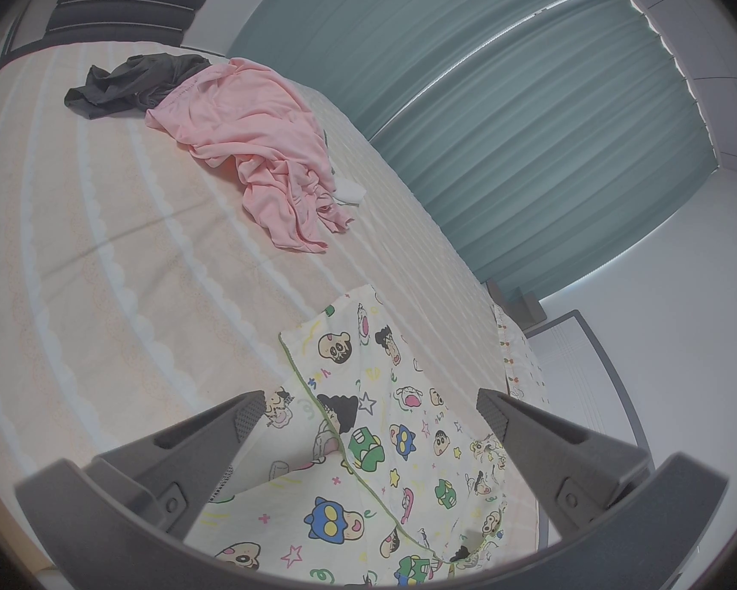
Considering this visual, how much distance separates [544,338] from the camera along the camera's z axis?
3.671ft

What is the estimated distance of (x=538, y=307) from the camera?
132.1cm

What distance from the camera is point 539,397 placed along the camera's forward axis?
2.216 ft

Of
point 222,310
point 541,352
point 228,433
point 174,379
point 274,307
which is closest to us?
point 228,433

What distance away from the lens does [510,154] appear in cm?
102.4

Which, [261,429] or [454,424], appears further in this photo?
[454,424]

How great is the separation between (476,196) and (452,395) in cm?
126.2

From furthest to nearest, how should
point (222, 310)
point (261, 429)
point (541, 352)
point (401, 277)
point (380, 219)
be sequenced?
point (541, 352) → point (380, 219) → point (401, 277) → point (222, 310) → point (261, 429)

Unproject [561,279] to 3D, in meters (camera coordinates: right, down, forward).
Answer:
(1.416, -0.097, 1.300)

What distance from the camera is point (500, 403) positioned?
74mm

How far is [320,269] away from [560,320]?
4.988 ft

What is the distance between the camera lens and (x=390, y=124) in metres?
1.15

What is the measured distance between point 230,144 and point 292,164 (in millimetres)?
88

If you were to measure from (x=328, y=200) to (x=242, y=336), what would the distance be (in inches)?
10.84

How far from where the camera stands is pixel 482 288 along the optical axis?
117.1cm

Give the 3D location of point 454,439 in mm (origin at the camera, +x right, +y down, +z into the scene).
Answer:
(146, 250, 327)

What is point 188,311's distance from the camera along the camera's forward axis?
0.17 metres

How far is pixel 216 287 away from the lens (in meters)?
0.20

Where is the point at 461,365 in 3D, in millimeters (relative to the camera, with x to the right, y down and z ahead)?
(227, 173, 508)

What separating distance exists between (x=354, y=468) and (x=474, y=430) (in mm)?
344

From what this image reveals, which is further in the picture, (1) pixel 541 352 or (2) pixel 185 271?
(1) pixel 541 352

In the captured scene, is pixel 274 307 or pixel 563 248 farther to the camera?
pixel 563 248

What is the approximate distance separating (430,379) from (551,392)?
965mm
